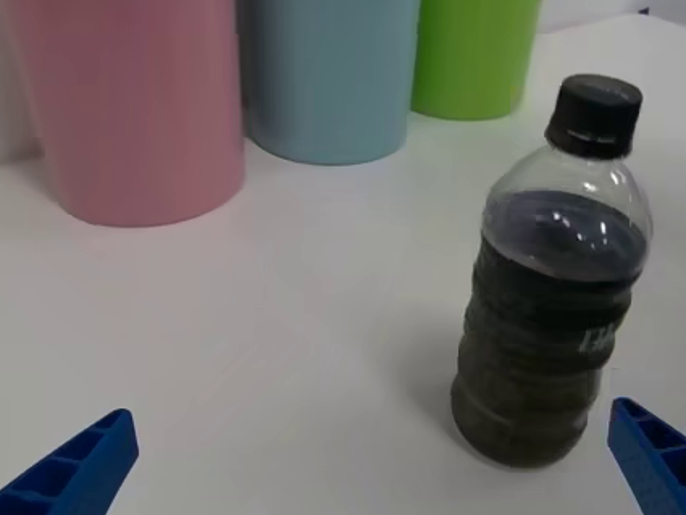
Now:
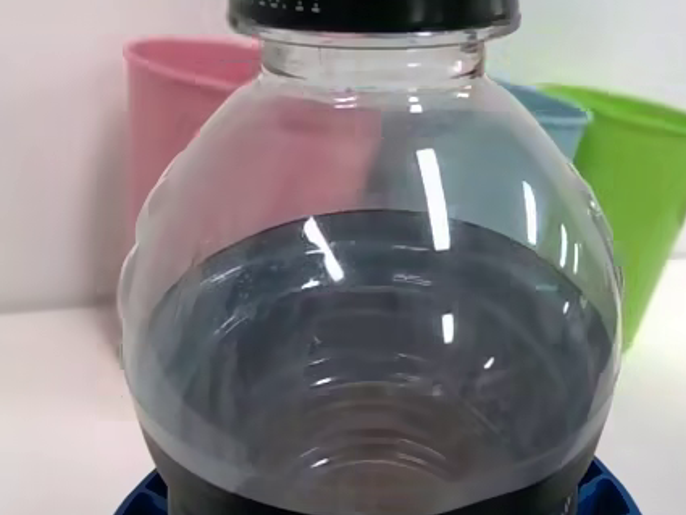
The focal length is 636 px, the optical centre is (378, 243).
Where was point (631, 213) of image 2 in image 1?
out of view
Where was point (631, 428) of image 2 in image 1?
hidden
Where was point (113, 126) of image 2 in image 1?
out of view
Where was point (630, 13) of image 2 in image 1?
out of view
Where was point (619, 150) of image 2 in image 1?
out of view
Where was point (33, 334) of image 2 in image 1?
out of view
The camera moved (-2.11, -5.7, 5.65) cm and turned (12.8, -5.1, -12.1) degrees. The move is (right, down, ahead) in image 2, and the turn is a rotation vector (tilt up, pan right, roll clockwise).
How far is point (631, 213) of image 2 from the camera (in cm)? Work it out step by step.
In image 1: out of view, so can't triangulate
Depth by eye ≈ 53.4 cm
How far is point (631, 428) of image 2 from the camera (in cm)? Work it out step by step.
In image 1: hidden, so can't triangulate
Depth by eye ≈ 50.1 cm
